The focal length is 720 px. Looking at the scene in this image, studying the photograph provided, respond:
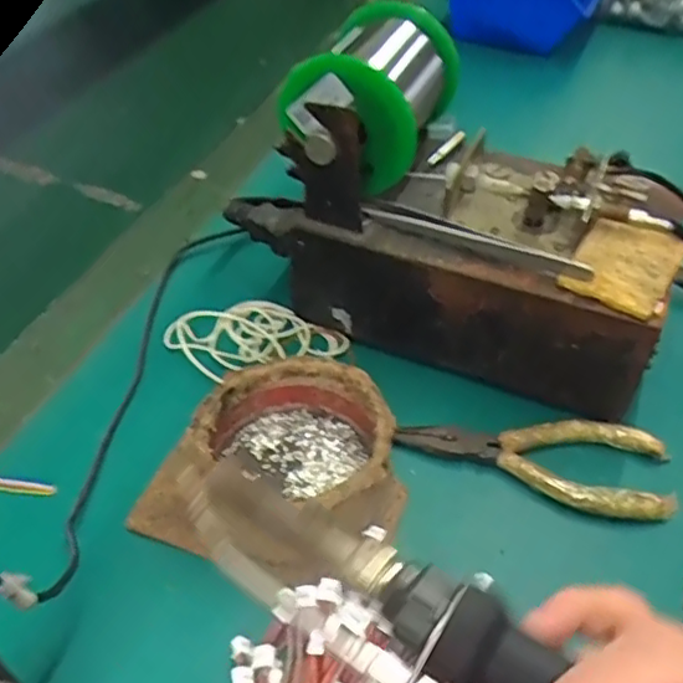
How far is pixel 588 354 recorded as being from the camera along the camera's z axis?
33.3 cm

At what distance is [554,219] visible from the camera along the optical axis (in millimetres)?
357

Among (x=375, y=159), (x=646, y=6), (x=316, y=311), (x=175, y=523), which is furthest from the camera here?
(x=646, y=6)

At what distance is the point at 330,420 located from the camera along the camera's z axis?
34.8 centimetres

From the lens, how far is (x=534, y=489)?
0.327 meters

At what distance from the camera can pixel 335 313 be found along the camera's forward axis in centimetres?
38.1

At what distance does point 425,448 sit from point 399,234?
10.3cm

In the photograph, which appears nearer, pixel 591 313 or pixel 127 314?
pixel 591 313

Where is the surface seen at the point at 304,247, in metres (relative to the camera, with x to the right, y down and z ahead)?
(-0.018, -0.047, 0.359)

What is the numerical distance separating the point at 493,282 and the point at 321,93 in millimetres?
117

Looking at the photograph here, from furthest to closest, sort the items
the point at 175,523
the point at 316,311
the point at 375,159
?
the point at 316,311, the point at 375,159, the point at 175,523

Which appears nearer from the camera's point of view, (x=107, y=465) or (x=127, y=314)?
(x=107, y=465)

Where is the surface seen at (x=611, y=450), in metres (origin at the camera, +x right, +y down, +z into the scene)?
(0.128, 0.052, 0.343)

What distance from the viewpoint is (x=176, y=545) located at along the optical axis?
0.307 metres

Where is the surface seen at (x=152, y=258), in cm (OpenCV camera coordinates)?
(-11.6, -5.1, 44.0)

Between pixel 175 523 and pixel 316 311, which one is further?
pixel 316 311

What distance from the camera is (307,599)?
0.865 ft

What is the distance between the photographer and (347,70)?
323 millimetres

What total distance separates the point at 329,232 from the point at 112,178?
2.498ft

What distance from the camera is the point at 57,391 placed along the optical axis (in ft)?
1.196

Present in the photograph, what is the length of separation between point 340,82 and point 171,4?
3.129 ft

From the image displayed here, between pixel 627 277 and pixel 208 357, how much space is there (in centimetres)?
20.9

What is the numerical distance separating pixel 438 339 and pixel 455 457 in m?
0.062
